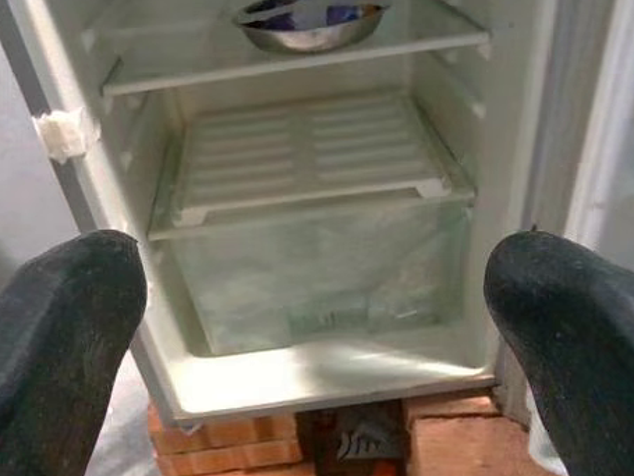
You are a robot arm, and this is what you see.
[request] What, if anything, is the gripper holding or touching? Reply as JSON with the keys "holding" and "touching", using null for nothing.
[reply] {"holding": null, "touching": null}
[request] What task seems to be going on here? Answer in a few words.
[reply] Reaching into an open fridge
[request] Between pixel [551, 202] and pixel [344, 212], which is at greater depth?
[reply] pixel [344, 212]
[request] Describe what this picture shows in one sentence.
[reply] Two dark gripper fingers are spread in front of an open, mostly empty refrigerator that has a metal bowl on a shelf, a slatted panel below it and a clear drawer at the bottom, with bricks beneath the appliance.
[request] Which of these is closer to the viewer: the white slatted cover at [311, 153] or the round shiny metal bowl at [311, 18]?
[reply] the round shiny metal bowl
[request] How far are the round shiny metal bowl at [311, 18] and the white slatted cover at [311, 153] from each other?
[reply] ~19.2 cm
